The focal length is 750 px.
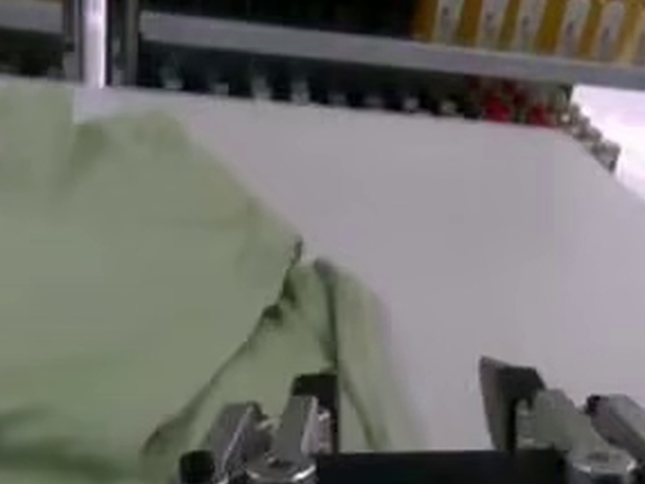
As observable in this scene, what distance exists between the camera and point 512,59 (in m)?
1.222

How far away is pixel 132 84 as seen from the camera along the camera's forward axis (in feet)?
3.741

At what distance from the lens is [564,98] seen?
5.063 feet

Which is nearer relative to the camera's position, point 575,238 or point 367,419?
point 367,419

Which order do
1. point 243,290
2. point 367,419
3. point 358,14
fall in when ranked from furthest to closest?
1. point 358,14
2. point 243,290
3. point 367,419

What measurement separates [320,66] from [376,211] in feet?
3.122

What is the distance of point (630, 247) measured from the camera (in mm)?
533

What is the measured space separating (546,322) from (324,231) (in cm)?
15.3

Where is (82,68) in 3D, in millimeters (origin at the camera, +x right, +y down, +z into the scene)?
(-322, -236, 1052)

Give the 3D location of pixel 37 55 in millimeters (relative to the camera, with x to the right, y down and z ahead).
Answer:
(-487, -323, 1342)

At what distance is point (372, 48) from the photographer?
1.189m

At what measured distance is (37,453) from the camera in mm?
307

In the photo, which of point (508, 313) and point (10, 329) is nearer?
point (10, 329)

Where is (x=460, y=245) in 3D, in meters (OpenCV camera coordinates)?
(0.095, 0.002, 0.502)

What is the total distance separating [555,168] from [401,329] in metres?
0.305

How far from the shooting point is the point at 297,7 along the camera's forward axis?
1178mm

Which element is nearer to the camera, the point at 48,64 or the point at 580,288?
the point at 580,288

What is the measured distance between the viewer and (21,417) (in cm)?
32.0

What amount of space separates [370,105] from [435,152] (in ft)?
2.478

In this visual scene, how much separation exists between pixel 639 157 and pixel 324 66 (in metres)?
1.015

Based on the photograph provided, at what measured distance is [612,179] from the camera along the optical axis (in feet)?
2.095

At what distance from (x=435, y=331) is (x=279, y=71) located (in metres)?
1.056

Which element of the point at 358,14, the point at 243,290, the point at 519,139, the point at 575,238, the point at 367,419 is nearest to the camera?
the point at 367,419
